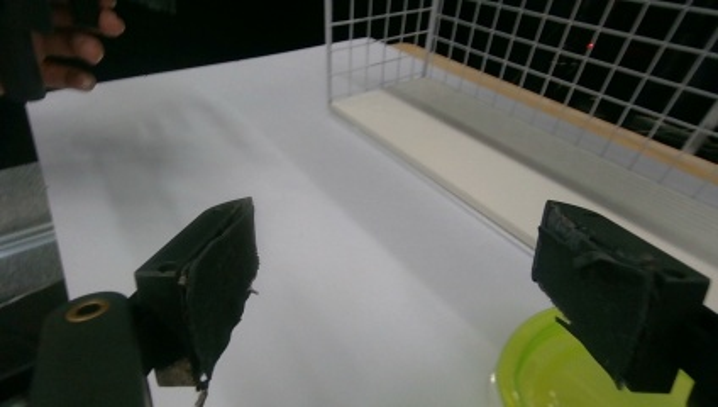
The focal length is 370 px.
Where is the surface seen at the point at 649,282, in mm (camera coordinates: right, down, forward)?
(49, 13, 61)

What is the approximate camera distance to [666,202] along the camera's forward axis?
0.302 m

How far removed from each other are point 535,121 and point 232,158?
0.324 m

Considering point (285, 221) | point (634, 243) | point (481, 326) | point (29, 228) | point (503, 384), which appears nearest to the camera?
point (634, 243)

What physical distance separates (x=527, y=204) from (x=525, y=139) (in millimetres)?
109

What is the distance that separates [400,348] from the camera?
209 millimetres

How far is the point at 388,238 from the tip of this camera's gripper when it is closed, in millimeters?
166

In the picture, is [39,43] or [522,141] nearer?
[39,43]

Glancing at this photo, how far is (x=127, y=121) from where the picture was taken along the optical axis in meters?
0.393

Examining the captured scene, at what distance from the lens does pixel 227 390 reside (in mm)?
186

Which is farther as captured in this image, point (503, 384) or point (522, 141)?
point (522, 141)

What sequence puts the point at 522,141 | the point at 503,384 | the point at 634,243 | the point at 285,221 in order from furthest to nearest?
the point at 522,141, the point at 285,221, the point at 503,384, the point at 634,243

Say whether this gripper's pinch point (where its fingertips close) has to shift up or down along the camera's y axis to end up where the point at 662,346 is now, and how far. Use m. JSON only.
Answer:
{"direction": "down", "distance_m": 0.018}

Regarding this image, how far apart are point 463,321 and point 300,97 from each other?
338mm

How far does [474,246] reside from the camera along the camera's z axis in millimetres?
275

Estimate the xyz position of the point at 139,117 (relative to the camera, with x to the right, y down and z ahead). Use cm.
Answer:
(-24.0, -9.3, 40.1)

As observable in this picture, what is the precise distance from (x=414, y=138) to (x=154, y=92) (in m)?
0.327

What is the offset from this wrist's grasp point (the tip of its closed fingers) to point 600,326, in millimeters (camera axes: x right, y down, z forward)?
(39, 18, -41)

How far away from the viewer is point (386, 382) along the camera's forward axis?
19.3 centimetres

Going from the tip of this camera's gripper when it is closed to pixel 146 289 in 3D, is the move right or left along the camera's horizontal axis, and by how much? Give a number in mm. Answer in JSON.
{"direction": "left", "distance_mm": 44}

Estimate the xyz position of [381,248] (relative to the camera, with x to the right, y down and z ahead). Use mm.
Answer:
(17, 33, 268)

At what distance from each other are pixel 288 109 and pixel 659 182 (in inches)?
14.83

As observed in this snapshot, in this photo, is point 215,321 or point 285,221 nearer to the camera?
point 215,321

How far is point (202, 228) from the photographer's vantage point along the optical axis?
0.076m

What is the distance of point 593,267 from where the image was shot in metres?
0.072

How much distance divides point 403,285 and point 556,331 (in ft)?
0.343

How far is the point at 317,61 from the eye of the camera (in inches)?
22.03
